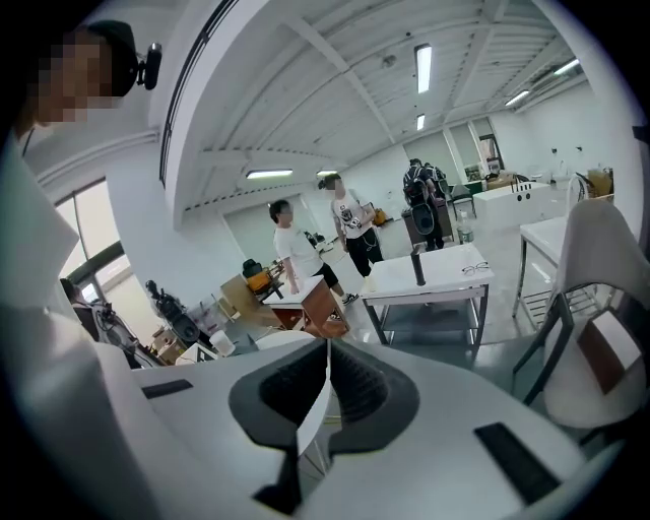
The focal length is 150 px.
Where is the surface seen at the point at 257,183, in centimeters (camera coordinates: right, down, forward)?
(-198.7, -224.2, 391.0)

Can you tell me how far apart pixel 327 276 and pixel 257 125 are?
2.512m

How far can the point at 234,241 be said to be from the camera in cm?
390.7

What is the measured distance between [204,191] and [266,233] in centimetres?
228.9

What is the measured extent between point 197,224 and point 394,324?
14.837 ft

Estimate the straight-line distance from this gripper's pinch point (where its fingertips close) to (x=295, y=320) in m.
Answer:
2.008

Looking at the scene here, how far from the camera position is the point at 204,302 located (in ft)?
9.013

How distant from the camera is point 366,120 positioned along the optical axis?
2.788 meters

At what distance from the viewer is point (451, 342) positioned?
85.2 centimetres

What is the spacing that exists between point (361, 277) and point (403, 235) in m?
2.169

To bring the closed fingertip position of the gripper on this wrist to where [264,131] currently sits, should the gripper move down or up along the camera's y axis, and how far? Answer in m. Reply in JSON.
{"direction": "up", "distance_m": 2.196}

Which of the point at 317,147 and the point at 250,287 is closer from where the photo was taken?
the point at 317,147

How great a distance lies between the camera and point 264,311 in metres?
3.227

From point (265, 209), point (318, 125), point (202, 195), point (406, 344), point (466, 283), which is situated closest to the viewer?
point (466, 283)

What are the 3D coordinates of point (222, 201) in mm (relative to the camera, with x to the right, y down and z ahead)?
(-2939, -1697, 3708)

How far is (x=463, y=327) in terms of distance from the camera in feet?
2.324

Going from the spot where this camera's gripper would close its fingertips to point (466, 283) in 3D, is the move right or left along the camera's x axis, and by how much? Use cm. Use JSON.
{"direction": "right", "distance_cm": 67.4}

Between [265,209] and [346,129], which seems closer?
[346,129]

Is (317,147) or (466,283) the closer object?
(466,283)

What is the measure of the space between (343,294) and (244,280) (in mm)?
2981

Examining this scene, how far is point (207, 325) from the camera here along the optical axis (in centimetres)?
253.4

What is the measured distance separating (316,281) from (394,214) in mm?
5661

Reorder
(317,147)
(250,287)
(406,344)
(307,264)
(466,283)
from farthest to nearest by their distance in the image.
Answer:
(250,287) → (317,147) → (307,264) → (406,344) → (466,283)

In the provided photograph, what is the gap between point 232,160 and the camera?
203.2 cm

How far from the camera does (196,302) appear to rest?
2.895 m

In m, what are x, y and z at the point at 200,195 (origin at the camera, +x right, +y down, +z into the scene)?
(-2.865, -1.500, 2.754)

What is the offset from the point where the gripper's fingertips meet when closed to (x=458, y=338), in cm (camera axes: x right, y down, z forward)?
(96.7, 51.0, 74.1)
